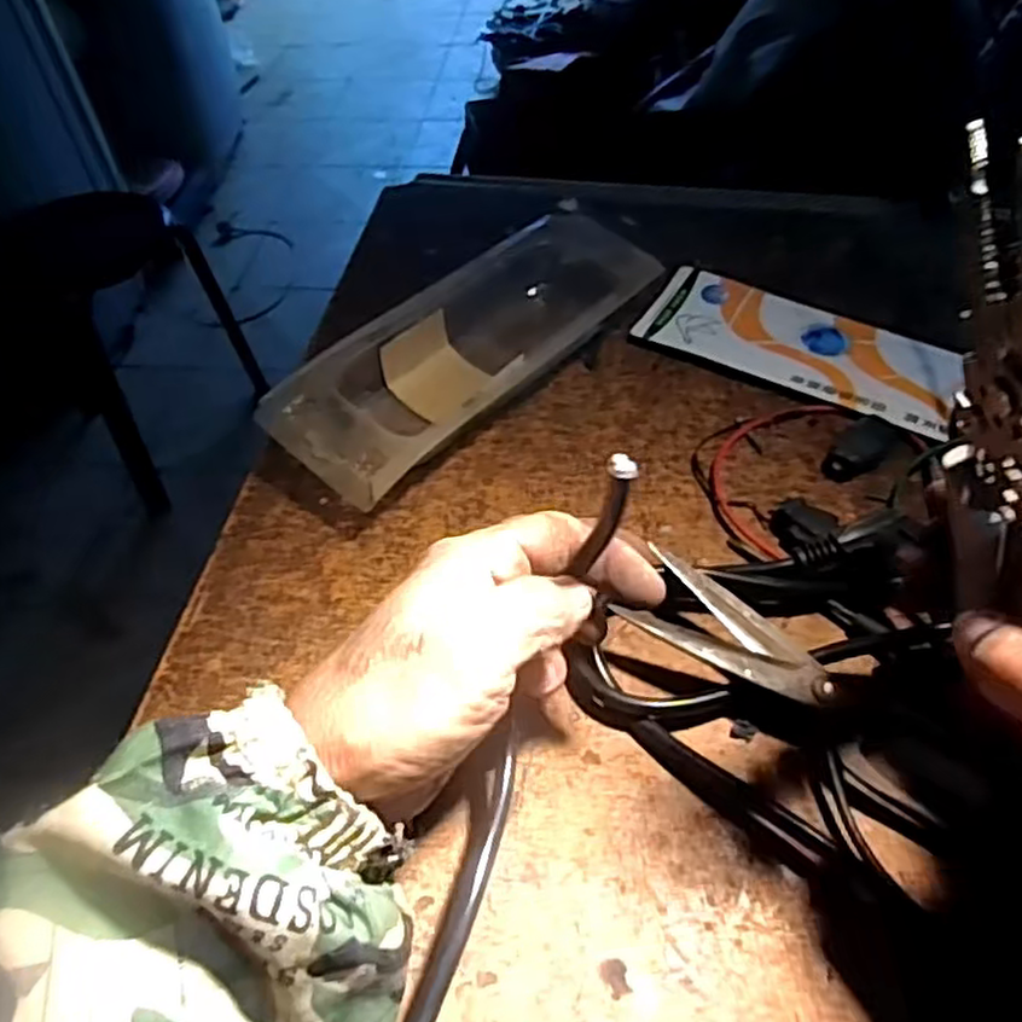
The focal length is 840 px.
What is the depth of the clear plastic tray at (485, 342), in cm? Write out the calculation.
Endpoints: (301, 464), (607, 228)
True size: about 22.1 cm
Apparent size = sqrt((607 - 301)^2 + (464 - 228)^2) = 386 px
Distance = focal length * true size / apparent size = 840 * 22.1 / 386 = 48.1 cm
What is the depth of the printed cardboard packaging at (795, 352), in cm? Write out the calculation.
Endpoints: (653, 302), (954, 401)
True size: about 19.2 cm
Apparent size = sqrt((954 - 653)^2 + (401 - 302)^2) = 317 px
Distance = focal length * true size / apparent size = 840 * 19.2 / 317 = 50.9 cm
